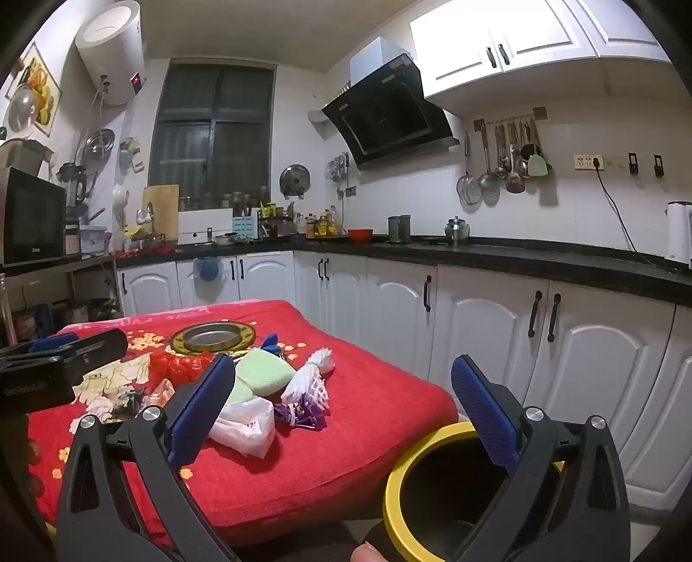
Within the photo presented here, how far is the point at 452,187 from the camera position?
1337mm

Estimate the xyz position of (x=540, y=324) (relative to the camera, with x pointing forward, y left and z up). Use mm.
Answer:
(556, -520, -107)

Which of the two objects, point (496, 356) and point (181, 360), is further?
point (496, 356)

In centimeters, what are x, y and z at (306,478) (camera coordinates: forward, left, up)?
(21.4, 3.8, -19.7)

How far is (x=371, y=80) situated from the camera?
121.1 centimetres

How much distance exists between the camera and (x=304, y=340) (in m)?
0.539

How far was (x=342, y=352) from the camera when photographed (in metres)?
0.489

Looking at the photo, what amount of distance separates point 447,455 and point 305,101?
2.952 metres

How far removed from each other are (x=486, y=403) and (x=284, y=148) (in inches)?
102.90

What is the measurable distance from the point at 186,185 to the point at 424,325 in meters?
2.222

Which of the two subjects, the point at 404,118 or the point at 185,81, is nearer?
the point at 404,118

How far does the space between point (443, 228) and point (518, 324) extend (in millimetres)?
933

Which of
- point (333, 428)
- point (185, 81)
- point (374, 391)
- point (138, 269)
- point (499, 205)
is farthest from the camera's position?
point (185, 81)

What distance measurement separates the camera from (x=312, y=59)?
201.3cm

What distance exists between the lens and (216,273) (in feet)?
5.060

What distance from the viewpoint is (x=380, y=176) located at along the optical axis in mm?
1826

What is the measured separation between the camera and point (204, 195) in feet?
6.579
